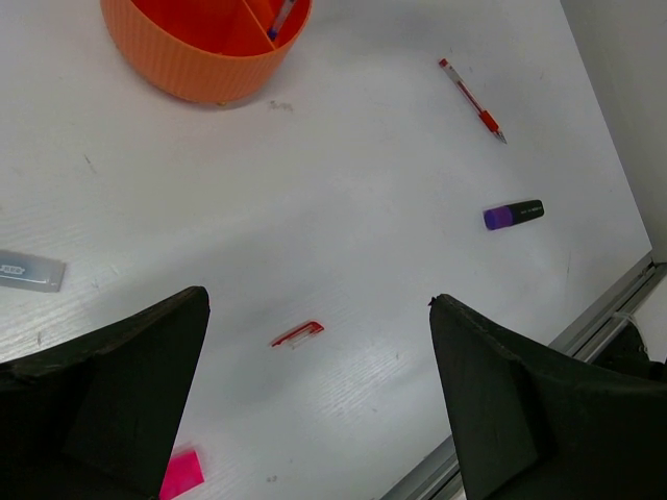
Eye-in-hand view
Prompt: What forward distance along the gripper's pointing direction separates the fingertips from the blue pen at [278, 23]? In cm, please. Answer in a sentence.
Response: I'd say 25.7cm.

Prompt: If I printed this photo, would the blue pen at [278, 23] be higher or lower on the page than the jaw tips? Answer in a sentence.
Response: In the photo, the blue pen at [278, 23] appears higher than the jaw tips.

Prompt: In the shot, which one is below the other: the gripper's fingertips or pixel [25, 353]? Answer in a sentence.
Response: In the shot, pixel [25, 353] is below the gripper's fingertips.

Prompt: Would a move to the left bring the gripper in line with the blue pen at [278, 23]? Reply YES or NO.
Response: YES

